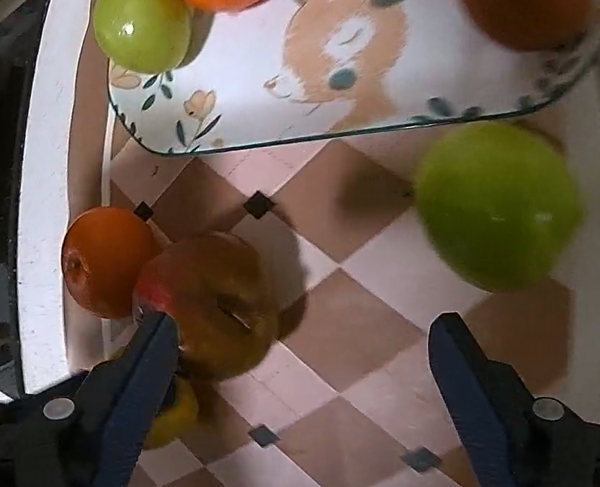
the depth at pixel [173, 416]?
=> 207 mm
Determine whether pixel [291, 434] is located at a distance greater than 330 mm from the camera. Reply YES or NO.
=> NO
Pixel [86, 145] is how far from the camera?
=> 288 mm
